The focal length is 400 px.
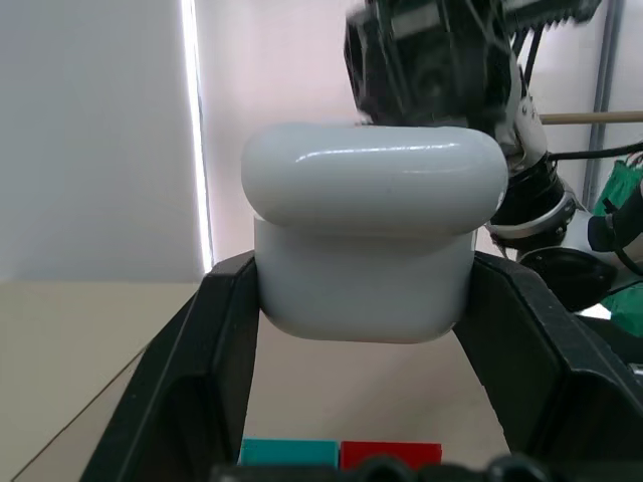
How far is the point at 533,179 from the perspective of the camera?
0.285 metres

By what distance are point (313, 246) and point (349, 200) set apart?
1.6 centimetres

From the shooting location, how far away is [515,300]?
7.2cm

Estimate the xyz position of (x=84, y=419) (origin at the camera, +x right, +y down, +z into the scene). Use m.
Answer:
(-0.228, 0.170, 0.375)

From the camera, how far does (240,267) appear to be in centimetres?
8.9

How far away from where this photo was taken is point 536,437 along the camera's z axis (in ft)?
0.214

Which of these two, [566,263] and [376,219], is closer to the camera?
[376,219]

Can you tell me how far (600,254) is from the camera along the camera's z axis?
0.998 ft

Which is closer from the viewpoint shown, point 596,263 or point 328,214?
point 328,214

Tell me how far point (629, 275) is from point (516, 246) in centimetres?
8.6

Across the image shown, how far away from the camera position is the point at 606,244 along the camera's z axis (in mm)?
302

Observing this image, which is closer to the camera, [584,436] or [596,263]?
[584,436]

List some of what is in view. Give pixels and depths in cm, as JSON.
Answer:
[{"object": "small glossy white rounded-square case", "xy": [372, 230], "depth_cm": 7.7}]

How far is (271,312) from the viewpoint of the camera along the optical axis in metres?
0.093

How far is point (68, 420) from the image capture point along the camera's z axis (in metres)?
0.374

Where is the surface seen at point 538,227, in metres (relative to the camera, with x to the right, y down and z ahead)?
(0.168, -0.012, 0.305)

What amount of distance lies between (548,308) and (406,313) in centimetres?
2.8

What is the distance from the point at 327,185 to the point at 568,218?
30.3cm
